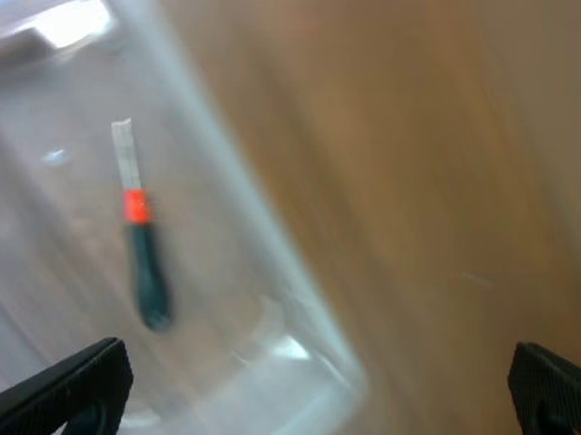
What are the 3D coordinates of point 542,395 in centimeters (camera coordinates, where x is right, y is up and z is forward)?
(5.3, -3.7, 7.8)

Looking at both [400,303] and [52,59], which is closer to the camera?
[52,59]

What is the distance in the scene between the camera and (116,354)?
93 mm

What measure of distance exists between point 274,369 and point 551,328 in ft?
0.997

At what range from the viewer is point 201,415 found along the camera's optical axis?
1.022 ft

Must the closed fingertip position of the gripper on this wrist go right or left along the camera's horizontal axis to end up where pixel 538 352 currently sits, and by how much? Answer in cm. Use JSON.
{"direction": "right", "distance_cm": 4.7}

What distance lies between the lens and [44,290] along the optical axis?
28.0 cm

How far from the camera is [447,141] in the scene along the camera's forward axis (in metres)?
0.356

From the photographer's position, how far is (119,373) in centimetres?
9.5

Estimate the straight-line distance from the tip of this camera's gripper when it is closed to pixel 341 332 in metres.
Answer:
0.256

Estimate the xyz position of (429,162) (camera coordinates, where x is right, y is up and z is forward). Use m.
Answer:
(0.128, 0.051, 0.352)

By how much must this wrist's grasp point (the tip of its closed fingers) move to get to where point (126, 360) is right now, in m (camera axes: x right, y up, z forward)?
(-0.046, 0.000, 0.002)

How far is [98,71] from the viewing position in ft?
0.922

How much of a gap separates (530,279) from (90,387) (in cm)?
42.4

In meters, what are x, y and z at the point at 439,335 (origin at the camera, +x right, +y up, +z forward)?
(0.143, -0.113, 0.365)

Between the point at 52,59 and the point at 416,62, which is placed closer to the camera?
the point at 52,59

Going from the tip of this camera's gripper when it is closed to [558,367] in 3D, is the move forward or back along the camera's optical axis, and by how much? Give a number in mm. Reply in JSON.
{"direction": "back", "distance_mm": 22}

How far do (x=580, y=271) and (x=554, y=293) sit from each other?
0.035 meters

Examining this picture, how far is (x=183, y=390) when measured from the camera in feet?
1.008

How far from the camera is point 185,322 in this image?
305mm

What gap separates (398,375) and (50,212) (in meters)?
0.312

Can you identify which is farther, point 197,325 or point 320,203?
point 320,203

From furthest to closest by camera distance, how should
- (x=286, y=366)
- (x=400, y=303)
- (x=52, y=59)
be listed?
1. (x=400, y=303)
2. (x=286, y=366)
3. (x=52, y=59)

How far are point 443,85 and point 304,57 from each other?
0.135 metres

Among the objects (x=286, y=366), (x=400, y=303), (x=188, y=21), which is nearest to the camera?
(x=188, y=21)

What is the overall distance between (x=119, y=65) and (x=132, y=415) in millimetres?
254

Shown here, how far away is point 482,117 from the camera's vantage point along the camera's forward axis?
36.5 cm
